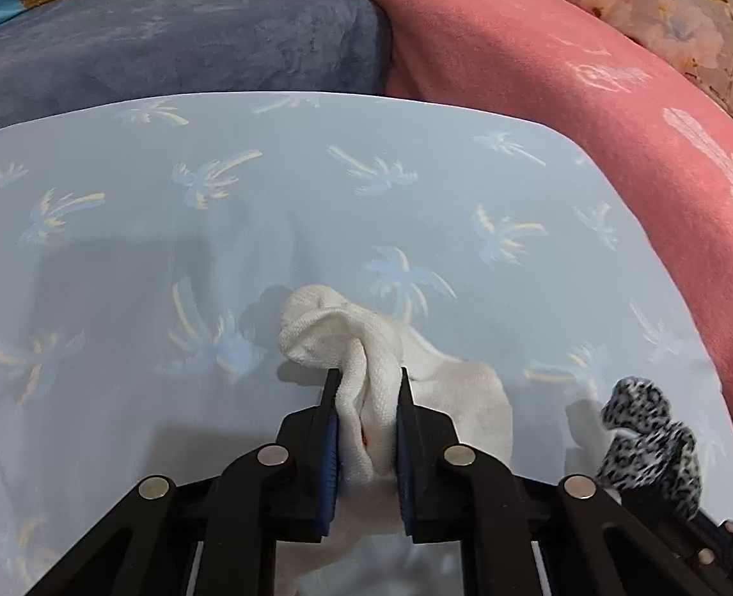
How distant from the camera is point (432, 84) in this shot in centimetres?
46.2

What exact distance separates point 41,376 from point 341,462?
131 mm

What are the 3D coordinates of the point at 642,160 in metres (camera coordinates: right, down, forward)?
(0.264, -0.129, 0.291)

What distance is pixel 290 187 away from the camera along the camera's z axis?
0.197m

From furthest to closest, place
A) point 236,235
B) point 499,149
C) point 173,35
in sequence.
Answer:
point 173,35 > point 499,149 > point 236,235

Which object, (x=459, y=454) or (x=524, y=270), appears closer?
(x=459, y=454)

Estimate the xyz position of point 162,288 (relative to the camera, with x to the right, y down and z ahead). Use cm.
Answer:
(-8.8, -0.4, 15.4)

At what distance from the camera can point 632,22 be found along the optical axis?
0.622 meters

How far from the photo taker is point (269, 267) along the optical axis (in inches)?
6.66

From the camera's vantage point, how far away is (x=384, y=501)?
0.095 m

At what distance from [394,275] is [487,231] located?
67 millimetres

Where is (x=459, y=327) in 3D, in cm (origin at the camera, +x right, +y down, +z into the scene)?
(4.2, 1.3, 17.3)

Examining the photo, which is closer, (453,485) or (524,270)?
(453,485)

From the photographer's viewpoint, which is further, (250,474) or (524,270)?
(524,270)

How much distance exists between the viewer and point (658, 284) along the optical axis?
0.740ft

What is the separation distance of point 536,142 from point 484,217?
0.127 m

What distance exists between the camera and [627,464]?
4.57 inches

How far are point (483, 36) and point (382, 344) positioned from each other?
1.388 feet

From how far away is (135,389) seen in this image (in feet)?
0.425

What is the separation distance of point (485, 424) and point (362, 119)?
20.8 cm

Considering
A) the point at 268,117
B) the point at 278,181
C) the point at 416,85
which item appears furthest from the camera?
the point at 416,85

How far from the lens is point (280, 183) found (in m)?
0.198

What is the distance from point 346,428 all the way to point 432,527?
0.036 metres
